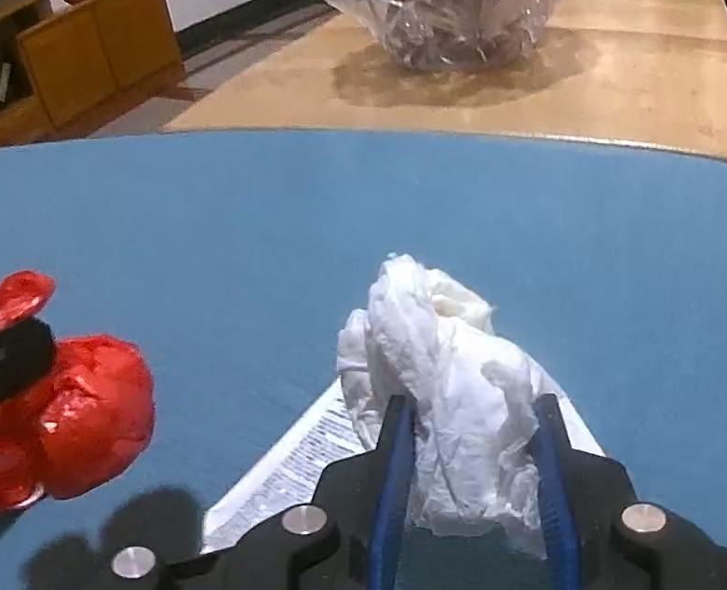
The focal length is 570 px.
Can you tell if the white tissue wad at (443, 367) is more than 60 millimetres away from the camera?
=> Yes.
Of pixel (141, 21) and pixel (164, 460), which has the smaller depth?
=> Pixel (164, 460).
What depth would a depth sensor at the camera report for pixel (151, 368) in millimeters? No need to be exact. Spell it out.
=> Two hundred seventy-eight millimetres.
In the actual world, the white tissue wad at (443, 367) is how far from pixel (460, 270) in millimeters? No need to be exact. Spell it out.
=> One hundred sixty-nine millimetres.
